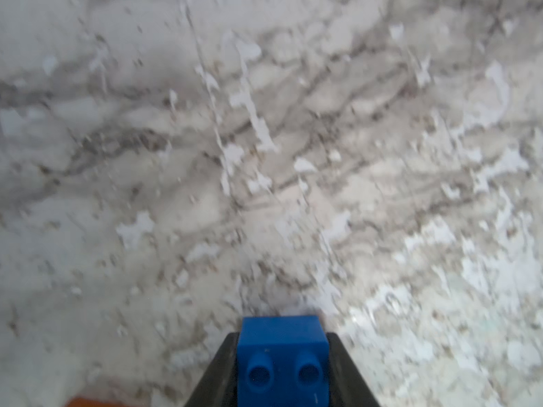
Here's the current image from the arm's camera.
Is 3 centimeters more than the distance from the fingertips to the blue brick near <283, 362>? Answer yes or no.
yes

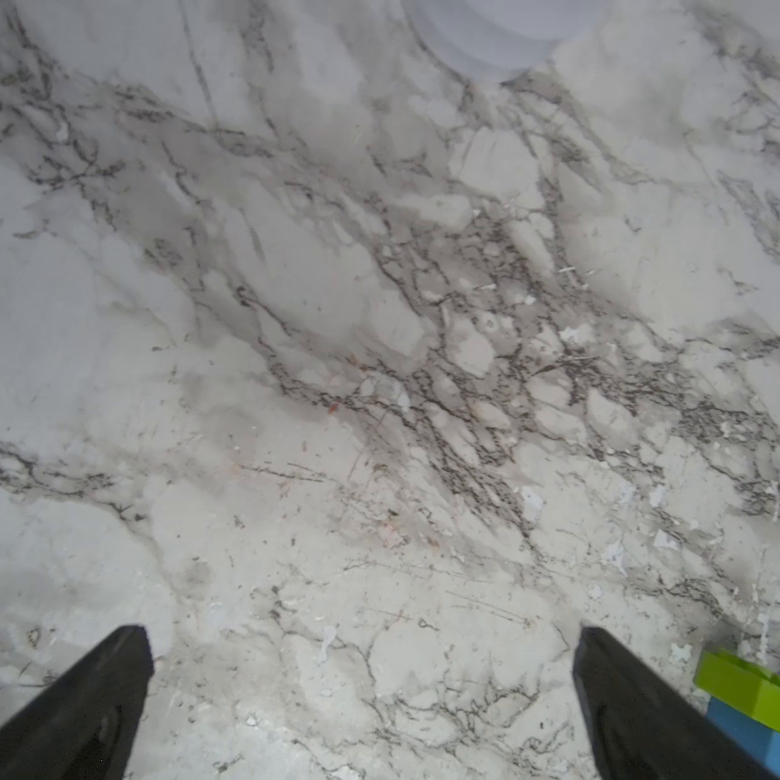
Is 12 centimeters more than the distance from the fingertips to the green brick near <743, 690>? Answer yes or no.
no

